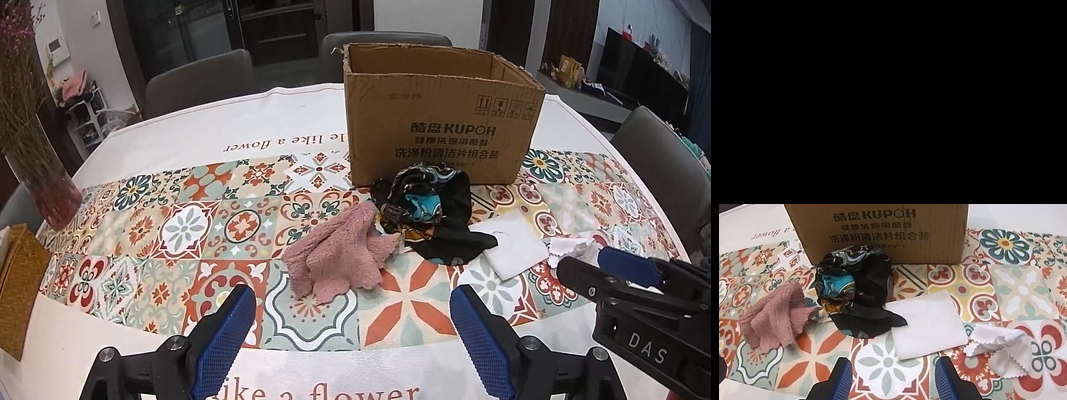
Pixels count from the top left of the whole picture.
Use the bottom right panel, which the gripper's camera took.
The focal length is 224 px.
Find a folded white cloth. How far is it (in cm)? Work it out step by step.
Position in the image: (926, 326)
Opposite edges: (892, 332), (959, 317)
Size in pixels = sqrt((959 - 892)^2 + (332 - 317)^2) = 69 px
Actual size ≈ 8.1 cm
Depth = focal length * actual size / size in pixels = 224 * 8.1 / 69 = 26.3 cm
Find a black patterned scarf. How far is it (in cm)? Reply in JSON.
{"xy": [857, 290], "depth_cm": 27.8}
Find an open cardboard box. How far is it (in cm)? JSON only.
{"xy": [883, 214], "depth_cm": 25.2}
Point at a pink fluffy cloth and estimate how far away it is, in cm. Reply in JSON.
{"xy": [774, 317], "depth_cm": 24.3}
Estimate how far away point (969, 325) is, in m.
0.253
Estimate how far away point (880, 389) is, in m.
0.222
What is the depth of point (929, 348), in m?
0.239
